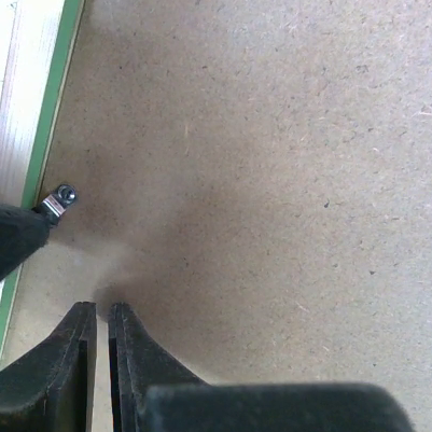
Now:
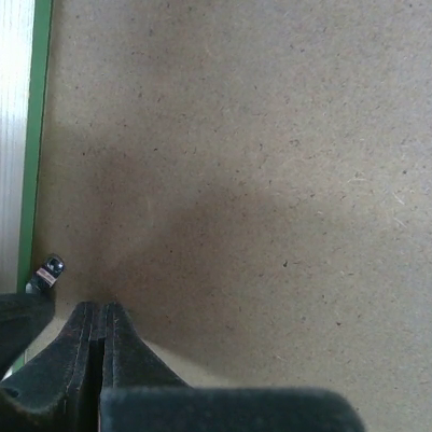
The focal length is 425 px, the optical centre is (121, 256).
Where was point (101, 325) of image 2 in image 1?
on the gripper
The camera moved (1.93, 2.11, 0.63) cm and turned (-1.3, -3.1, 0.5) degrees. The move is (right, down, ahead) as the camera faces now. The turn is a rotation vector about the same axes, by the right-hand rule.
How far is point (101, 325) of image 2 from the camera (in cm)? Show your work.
In image 1: it moves with the camera, so can't triangulate
Depth by eye ≈ 11.6 cm
